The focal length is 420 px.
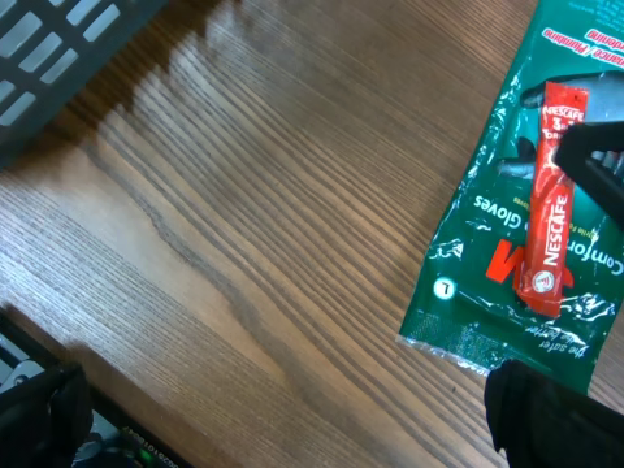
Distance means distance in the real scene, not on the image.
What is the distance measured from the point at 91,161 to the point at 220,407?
0.198m

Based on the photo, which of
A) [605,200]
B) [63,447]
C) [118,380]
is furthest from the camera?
[118,380]

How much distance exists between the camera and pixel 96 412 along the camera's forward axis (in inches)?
10.35

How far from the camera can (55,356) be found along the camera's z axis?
0.950ft

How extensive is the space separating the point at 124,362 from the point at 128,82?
20.1cm

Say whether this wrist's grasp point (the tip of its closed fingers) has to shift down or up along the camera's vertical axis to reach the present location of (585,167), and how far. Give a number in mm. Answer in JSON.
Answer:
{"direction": "up", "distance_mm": 62}

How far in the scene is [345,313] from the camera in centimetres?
30.0

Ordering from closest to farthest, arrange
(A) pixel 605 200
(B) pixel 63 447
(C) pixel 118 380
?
(B) pixel 63 447
(A) pixel 605 200
(C) pixel 118 380

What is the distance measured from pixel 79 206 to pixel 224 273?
4.51 inches

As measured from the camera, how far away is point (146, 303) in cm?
29.4

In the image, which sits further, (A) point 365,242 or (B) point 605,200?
(A) point 365,242

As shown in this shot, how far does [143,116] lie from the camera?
0.299m

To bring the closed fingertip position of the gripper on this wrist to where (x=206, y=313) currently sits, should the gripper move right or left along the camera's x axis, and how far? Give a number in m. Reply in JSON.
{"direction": "left", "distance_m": 0.070}

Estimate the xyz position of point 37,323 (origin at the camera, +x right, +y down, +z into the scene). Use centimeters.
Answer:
(-19.6, 6.4, 29.0)

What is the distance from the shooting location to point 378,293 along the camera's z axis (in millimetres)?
301

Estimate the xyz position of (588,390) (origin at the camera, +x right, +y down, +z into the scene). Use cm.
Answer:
(19.5, 11.1, 30.4)

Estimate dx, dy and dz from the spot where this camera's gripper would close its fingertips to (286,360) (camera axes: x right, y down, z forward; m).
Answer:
(-0.013, 0.055, 0.202)

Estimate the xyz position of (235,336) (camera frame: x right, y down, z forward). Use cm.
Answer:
(-5.4, 7.2, 29.6)

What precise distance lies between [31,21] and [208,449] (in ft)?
0.919

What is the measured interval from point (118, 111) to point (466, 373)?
31.1cm

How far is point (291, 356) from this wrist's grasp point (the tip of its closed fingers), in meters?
0.209

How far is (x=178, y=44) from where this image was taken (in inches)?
11.89

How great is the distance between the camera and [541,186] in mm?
290

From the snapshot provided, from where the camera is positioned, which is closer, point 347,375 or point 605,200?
point 605,200

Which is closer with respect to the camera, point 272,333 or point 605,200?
point 605,200

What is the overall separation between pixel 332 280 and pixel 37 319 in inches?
8.35

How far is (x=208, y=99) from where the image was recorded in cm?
30.2
